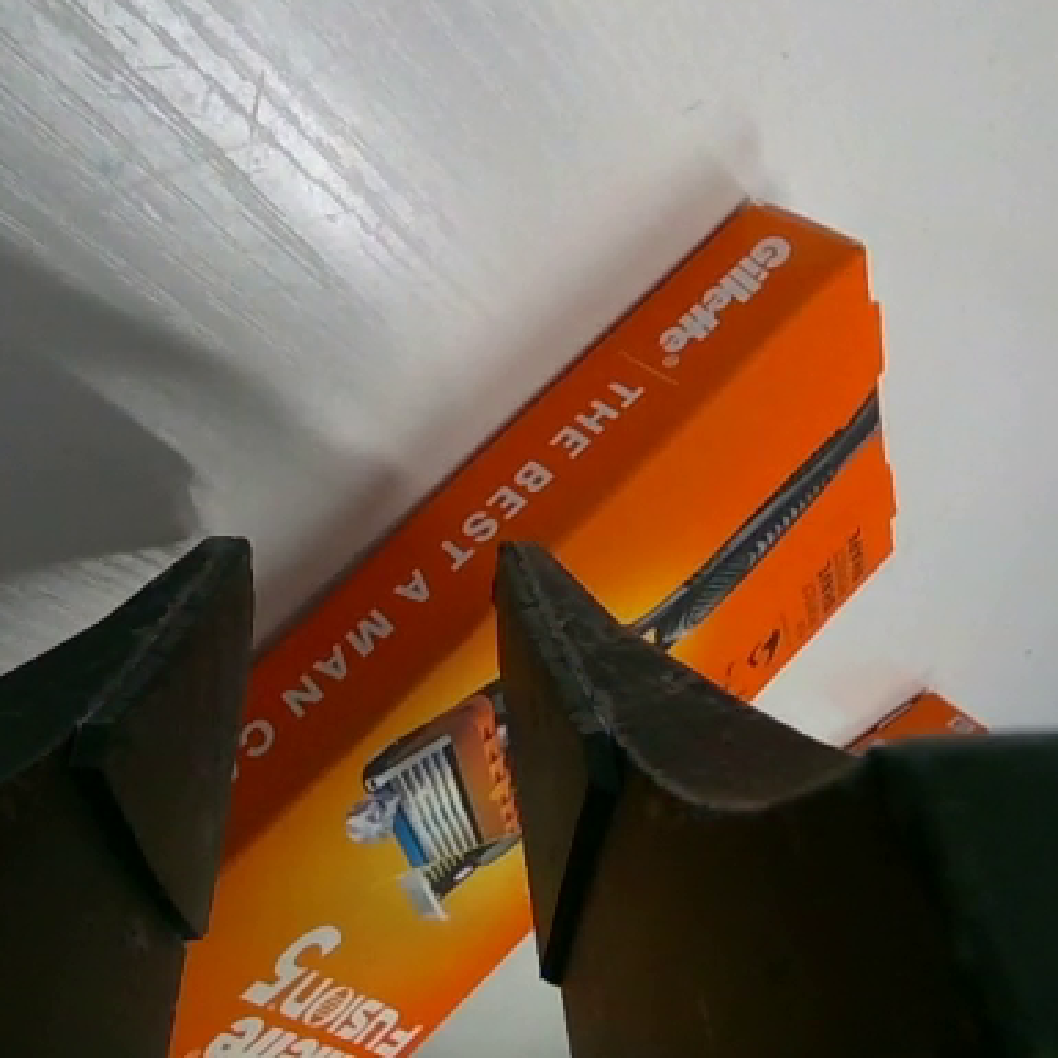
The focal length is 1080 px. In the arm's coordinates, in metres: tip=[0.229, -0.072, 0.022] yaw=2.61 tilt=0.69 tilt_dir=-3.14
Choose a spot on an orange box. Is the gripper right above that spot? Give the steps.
Orange box: pixel (696, 468)
Where the gripper would land: (311, 503)
Gap right in the picture ~ 0.060 m
Gap up in the picture ~ -0.006 m, after correcting for the viewing angle (in raw pixels, the point is above the landing spot)
Picture right, in the arm's axes = (cos(yaw), sin(yaw)) = (cos(2.61), sin(2.61)) = (-0.862, 0.507)
Picture up, in the arm's axes = (-sin(yaw), cos(yaw)) = (-0.507, -0.862)
Move = gap right * picture right + gap up * picture up = 0.060 * (-0.862, 0.507) + (-0.006) * (-0.507, -0.862) = (-0.049, 0.036) m
Goal = tip + move = (0.229, -0.072) + (-0.049, 0.036) = (0.180, -0.036) m
Distance to move = sqrt((-0.049)**2 + 0.036**2) = 0.061 m
Lined up (within 0.02 m)? 0.061 >= 0.02, so no
